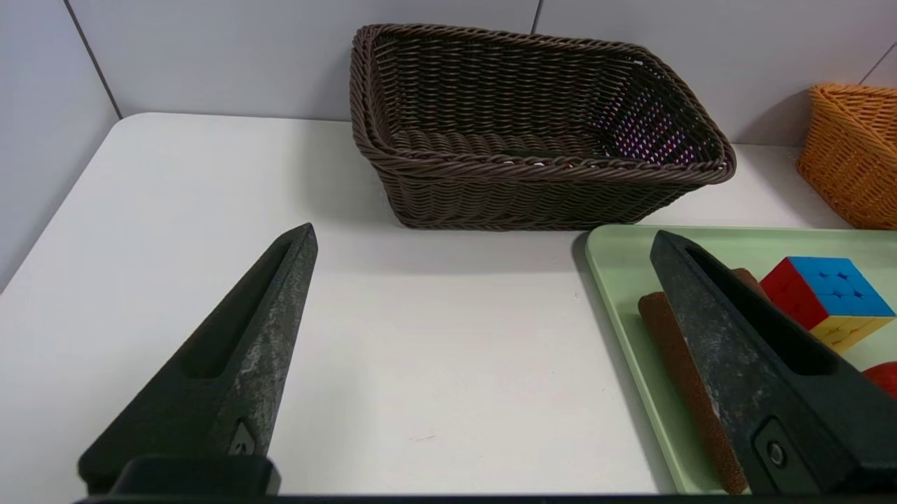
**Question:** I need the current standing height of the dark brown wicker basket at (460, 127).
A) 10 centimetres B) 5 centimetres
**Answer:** A

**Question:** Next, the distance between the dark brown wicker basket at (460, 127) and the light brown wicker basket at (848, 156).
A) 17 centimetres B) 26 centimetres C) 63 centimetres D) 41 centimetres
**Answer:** D

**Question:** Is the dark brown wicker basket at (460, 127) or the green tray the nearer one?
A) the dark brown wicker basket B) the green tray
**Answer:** B

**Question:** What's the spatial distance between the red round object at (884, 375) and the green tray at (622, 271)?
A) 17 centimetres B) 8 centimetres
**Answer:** A

